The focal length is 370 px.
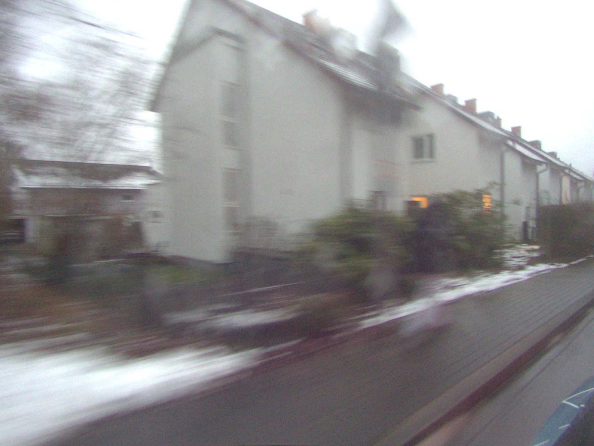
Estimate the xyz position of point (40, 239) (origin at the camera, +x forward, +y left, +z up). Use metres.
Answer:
(11.52, 8.31, -0.50)

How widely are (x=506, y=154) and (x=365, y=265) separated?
15.6 metres

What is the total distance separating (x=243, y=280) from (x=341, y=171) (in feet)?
13.3

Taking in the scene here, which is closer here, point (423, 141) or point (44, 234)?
point (44, 234)

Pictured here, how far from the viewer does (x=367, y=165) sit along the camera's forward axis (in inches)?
410

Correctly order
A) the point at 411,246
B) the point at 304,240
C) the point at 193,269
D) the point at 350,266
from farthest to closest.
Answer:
the point at 193,269, the point at 304,240, the point at 350,266, the point at 411,246

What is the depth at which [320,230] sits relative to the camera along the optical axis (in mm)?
6601

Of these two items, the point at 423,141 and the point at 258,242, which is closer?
the point at 258,242

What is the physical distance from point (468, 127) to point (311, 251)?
13.1m

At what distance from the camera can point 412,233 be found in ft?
14.7

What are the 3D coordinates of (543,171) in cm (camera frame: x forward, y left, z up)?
(2536, -1636, 330)

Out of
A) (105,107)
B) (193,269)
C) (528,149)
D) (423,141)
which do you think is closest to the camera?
(105,107)

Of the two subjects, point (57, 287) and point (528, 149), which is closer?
point (57, 287)

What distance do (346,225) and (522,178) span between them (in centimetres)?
1857

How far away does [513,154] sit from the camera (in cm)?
2091

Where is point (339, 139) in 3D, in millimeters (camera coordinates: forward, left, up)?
(9589, -1093, 2090)

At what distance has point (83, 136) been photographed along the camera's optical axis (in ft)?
34.5

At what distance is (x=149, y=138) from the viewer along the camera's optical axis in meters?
11.4

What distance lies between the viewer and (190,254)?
13.4 m

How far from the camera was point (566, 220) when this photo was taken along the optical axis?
12558mm

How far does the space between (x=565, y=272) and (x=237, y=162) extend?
32.0 feet

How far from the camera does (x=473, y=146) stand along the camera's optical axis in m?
16.3

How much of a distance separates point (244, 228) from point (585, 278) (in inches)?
369
